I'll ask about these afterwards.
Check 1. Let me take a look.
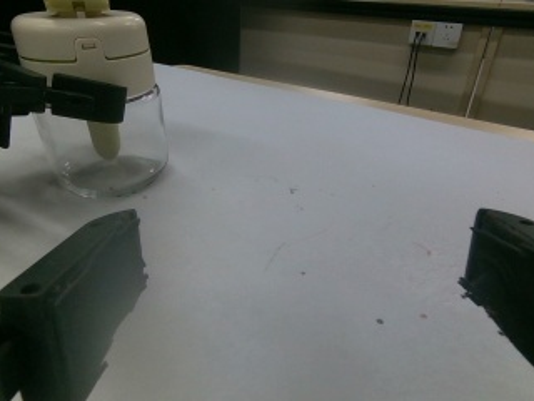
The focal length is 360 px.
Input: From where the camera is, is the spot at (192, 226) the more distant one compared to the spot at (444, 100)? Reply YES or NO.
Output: NO
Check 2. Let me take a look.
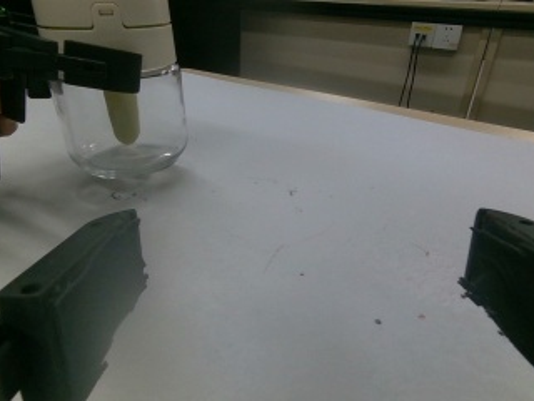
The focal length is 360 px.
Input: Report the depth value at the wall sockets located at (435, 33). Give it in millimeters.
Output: 1290
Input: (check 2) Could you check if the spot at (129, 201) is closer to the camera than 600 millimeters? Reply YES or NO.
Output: YES
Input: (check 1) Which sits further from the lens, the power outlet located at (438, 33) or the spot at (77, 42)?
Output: power outlet located at (438, 33)
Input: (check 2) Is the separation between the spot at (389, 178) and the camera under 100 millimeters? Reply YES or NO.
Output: NO
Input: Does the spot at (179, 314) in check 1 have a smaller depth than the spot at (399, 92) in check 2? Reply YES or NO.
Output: YES
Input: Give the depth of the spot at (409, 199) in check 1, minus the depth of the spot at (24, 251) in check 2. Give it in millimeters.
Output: 46
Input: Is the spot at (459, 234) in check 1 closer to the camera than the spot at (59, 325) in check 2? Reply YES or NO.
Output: NO
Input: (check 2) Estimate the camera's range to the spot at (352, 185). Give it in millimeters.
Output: 279
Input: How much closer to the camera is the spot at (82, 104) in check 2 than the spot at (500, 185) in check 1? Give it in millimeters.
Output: 52
